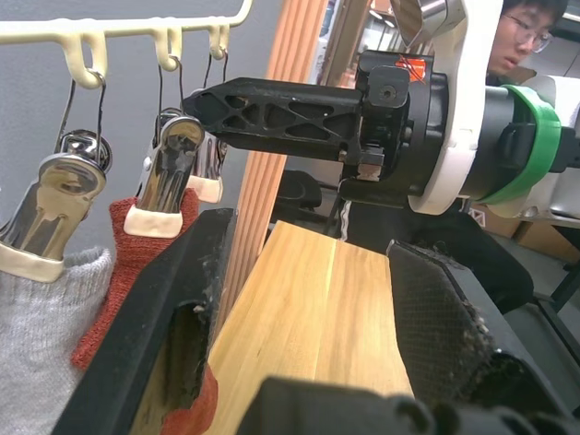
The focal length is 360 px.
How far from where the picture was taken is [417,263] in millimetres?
89

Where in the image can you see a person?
(529, 32)

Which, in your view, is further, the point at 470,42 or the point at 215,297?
the point at 470,42

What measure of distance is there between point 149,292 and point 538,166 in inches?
5.24

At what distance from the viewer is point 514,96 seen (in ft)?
0.43

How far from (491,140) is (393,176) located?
36 mm

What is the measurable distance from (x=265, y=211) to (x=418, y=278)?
41.5 centimetres

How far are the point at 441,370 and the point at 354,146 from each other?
3.27 inches

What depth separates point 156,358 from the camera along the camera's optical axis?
56 mm

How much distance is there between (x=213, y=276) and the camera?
0.07m

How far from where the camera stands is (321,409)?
0.136ft

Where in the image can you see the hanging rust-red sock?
[134, 263]

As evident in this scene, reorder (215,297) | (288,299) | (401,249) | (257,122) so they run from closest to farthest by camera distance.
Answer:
(215,297) < (401,249) < (257,122) < (288,299)

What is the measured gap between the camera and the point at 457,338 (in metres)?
0.07

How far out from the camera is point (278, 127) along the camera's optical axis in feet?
0.45

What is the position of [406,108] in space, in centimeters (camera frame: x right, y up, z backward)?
(3.9, 3.7, -12.1)

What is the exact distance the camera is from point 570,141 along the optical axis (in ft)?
0.41

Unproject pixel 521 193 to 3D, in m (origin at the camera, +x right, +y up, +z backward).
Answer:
(0.090, 0.010, -0.140)
